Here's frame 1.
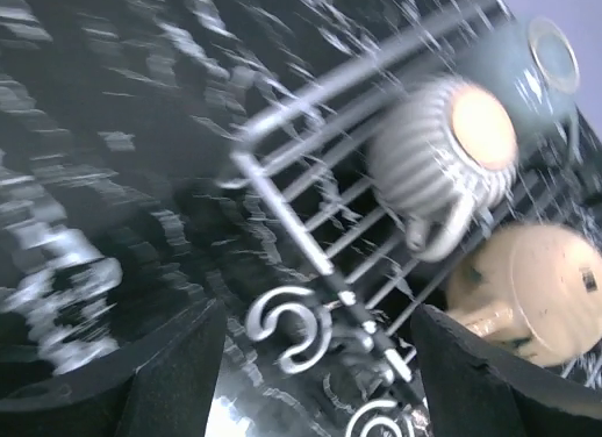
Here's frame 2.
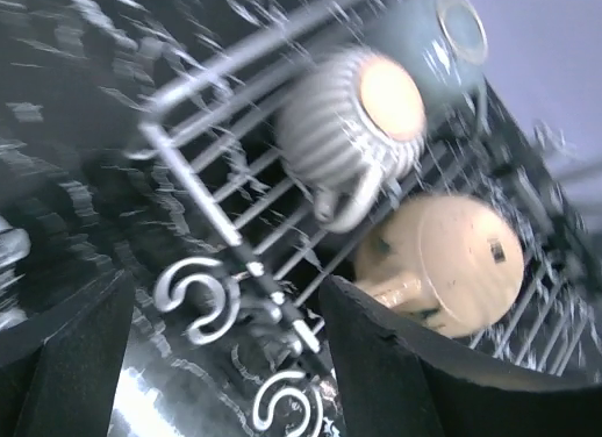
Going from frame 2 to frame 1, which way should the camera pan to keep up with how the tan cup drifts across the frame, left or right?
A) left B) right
B) right
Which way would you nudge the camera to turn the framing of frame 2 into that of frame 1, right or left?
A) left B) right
A) left
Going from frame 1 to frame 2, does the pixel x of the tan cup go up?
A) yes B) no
B) no
